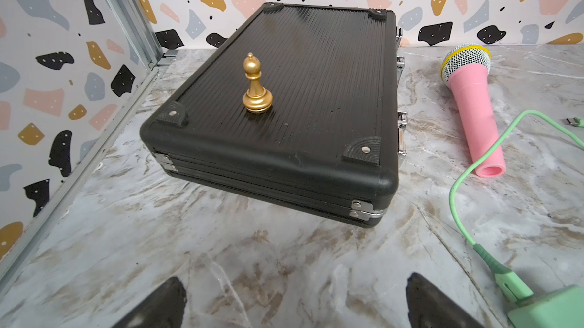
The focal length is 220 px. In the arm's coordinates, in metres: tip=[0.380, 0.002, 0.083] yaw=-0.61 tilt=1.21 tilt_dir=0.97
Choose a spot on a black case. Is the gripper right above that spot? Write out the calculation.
Black case: at (324, 74)
Spot straight below the gripper: (297, 318)
Offset right in the image ≈ 0.031 m
Offset up in the image ≈ 0.181 m
Image right, in the arm's axes = (cos(yaw), sin(yaw)) = (cos(-0.61), sin(-0.61)) = (0.820, -0.573)
Image up, in the arm's axes = (-sin(yaw), cos(yaw)) = (0.573, 0.820)
Move = offset right × image right + offset up × image up = 0.031 × (0.820, -0.573) + 0.181 × (0.573, 0.820) = (0.129, 0.131) m
Goal = tip + move = (0.380, 0.002) + (0.129, 0.131) = (0.509, 0.133) m
Distance to move = √(0.129² + 0.131²) = 0.184 m
Lined up (within 0.02 m)? 0.184 ≥ 0.02, so no
